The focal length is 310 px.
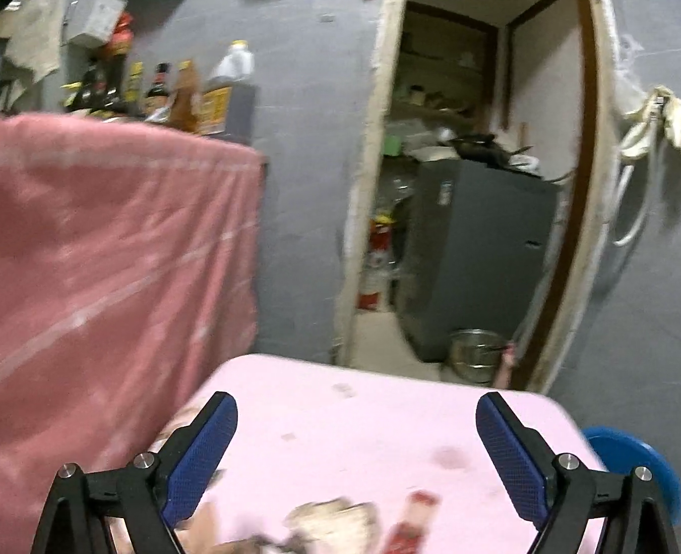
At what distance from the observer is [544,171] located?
1189 millimetres

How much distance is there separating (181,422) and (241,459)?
0.07 m

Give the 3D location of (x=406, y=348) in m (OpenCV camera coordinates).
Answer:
(0.303, 0.325, 1.369)

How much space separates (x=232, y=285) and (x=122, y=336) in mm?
290

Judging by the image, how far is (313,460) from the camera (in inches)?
8.81

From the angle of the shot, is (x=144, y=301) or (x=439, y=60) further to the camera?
(x=439, y=60)

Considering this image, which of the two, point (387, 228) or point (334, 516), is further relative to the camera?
point (387, 228)

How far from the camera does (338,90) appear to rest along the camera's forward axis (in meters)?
0.61

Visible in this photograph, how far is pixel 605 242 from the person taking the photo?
27.05 inches

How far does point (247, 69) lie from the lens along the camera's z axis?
1.572ft

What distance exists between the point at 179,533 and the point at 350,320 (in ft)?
2.25

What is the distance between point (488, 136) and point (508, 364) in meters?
0.91

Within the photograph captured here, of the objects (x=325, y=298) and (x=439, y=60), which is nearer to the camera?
(x=325, y=298)

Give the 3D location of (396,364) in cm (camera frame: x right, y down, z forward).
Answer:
(23.3, 36.1, 124.0)

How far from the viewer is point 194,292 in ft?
1.14

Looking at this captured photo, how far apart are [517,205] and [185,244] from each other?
1.16 metres

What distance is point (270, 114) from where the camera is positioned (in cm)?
62.5

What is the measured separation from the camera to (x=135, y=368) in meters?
0.22

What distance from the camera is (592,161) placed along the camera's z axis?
677 millimetres

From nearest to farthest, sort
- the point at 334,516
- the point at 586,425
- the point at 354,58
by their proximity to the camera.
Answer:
the point at 334,516
the point at 354,58
the point at 586,425

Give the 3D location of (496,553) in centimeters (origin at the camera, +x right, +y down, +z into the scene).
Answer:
(11.3, 19.7, 13.4)

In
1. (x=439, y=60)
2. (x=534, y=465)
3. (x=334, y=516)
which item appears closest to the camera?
(x=534, y=465)

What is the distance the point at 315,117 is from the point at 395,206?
1.12 metres
